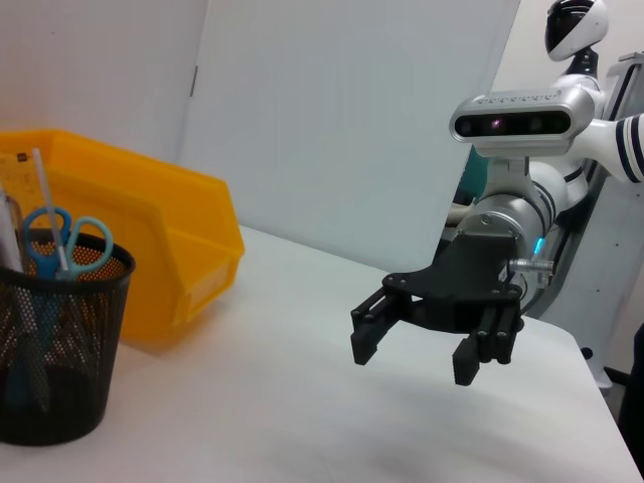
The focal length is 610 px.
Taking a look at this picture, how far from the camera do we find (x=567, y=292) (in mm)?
1993

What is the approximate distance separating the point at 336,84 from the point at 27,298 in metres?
0.599

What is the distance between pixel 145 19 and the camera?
2.333 ft

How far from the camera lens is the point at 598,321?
199.1 cm

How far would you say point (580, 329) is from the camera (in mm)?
2010

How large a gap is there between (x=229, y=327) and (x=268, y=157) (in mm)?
380

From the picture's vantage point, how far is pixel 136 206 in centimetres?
45.4

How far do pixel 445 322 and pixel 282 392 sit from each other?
158 mm

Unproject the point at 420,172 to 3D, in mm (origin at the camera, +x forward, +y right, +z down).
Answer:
(842, 144, -99)

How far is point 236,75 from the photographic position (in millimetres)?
870

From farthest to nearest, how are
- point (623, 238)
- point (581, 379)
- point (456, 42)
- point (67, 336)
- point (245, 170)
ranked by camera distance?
point (623, 238) → point (245, 170) → point (456, 42) → point (581, 379) → point (67, 336)

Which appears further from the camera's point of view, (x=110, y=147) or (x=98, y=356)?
(x=110, y=147)

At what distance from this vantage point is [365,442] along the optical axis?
1.449ft

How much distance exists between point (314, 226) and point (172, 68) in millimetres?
289

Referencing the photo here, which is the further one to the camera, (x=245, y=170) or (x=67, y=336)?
(x=245, y=170)

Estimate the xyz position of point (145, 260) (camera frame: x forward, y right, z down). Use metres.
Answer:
(0.465, -0.128, 0.012)

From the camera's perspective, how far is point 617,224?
6.255 feet

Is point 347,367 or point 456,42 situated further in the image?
point 456,42

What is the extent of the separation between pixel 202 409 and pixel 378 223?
0.493 meters

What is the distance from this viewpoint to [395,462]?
42.8 cm

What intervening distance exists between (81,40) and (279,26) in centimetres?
31.0

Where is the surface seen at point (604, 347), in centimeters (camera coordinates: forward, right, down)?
(200.5, 93.6, 33.5)

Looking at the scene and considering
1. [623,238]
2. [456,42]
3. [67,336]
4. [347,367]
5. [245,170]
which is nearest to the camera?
[67,336]
